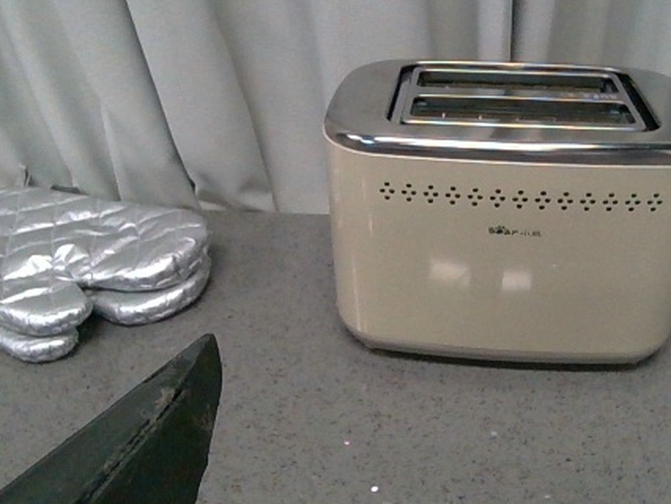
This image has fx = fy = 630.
The camera sees the toaster at a depth of 38.7 cm.
The sideways correction needed to align the end effector with the toaster is 5.8 cm right.
